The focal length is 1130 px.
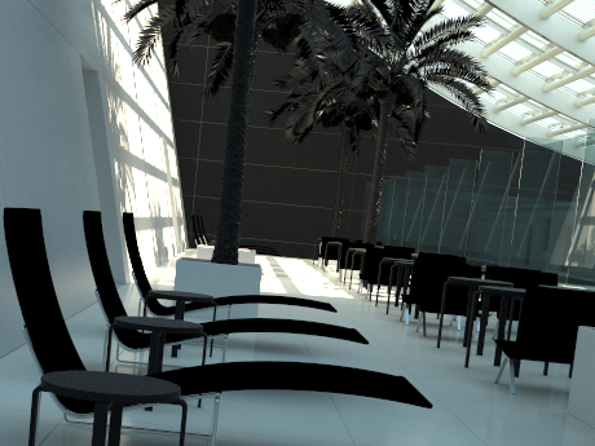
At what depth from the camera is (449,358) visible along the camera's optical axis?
37.3 feet

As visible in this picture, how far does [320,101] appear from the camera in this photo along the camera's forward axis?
2769 centimetres

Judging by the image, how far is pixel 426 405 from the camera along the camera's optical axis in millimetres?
5155

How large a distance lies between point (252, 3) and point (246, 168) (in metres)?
24.7

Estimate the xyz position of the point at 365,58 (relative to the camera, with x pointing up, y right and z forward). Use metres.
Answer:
(3.85, 1.57, 27.74)

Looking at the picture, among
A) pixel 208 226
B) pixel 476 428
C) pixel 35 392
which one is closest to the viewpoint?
pixel 35 392

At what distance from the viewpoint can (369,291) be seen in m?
19.3

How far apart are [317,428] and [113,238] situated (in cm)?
1112

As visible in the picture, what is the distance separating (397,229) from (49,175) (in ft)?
63.7

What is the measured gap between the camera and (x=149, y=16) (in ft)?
107

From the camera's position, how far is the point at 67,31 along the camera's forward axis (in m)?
14.5

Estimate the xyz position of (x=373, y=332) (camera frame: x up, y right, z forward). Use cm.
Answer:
(-130, 88, 1337)

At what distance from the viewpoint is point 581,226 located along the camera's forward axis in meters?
13.2

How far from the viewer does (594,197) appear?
13222 mm

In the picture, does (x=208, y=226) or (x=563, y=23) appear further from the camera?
(x=208, y=226)

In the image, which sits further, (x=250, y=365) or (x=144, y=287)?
(x=144, y=287)

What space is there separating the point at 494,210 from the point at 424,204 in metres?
5.67

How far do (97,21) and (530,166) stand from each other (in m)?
7.18

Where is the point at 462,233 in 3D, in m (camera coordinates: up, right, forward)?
(-0.23, 3.07, 21.74)

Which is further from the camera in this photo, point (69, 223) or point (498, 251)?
point (498, 251)

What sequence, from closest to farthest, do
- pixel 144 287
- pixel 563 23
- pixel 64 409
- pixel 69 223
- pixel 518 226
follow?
pixel 64 409
pixel 144 287
pixel 69 223
pixel 518 226
pixel 563 23

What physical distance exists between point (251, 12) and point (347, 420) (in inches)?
298

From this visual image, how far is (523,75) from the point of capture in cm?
3198
